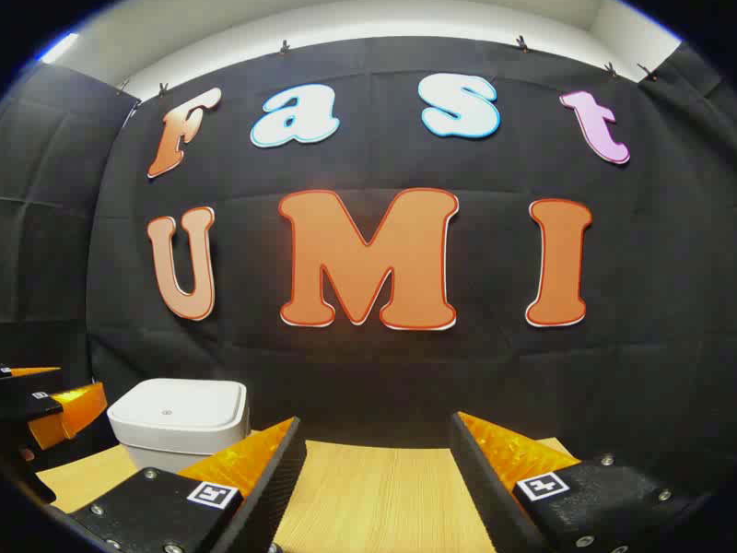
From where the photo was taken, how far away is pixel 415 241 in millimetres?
624

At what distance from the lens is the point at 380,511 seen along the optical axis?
431 millimetres

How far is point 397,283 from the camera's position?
2.077 feet

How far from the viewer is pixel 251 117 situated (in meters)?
0.657

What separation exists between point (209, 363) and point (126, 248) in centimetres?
50.1

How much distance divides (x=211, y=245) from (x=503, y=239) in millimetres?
694

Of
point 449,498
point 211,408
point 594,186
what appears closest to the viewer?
point 211,408

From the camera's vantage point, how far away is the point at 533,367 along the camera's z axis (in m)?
0.624

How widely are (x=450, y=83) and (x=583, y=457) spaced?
138.2cm

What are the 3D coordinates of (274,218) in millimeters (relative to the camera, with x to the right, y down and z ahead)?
(-215, -153, 656)

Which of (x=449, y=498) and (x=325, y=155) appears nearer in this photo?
(x=449, y=498)

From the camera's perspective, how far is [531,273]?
2.008 ft

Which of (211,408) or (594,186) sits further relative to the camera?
(594,186)

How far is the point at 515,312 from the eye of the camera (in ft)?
2.034

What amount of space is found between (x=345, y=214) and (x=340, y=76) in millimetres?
471

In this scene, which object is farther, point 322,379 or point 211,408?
point 322,379

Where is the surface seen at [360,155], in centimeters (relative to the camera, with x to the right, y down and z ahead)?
(-1.7, -31.9, 64.1)

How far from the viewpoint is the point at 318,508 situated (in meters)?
0.449

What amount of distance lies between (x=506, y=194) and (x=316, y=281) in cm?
48.7

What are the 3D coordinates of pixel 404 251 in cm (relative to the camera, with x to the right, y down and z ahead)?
(7.7, -6.1, 62.7)

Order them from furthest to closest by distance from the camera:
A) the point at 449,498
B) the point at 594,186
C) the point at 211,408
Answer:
the point at 594,186
the point at 449,498
the point at 211,408

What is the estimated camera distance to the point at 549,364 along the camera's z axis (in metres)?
0.619

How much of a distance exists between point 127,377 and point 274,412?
23.33 inches
